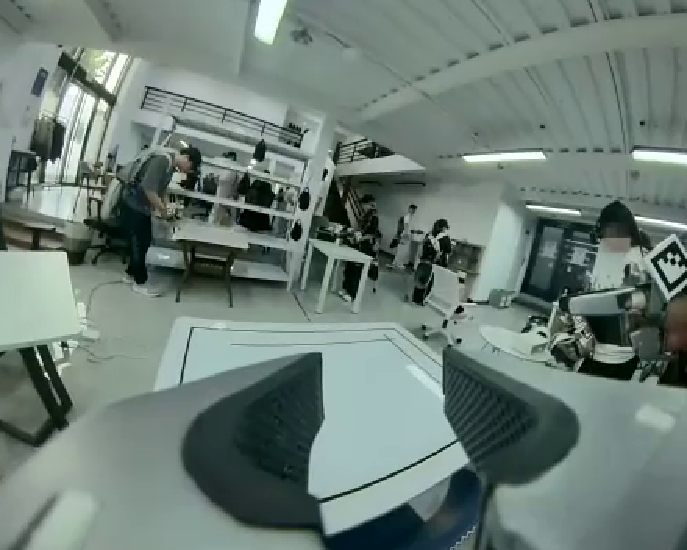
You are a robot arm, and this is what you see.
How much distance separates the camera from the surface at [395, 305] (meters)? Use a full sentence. From the viewpoint of this photo, the surface at [395, 305] is 3.49 m away.
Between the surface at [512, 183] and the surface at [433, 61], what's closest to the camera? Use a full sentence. The nearer to the camera, of the surface at [512, 183] and the surface at [433, 61], is the surface at [433, 61].
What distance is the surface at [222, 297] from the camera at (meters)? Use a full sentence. The range from the camera to the surface at [222, 297] is 2.45 m.
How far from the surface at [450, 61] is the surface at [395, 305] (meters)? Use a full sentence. From the surface at [395, 305] to the surface at [450, 61] it is 3.15 m.
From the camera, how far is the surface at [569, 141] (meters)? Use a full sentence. The photo places the surface at [569, 141] at a depth of 1.77 m.
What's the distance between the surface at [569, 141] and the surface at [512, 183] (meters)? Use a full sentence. The surface at [569, 141] and the surface at [512, 183] are 2.26 m apart.
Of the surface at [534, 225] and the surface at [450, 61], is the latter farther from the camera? No
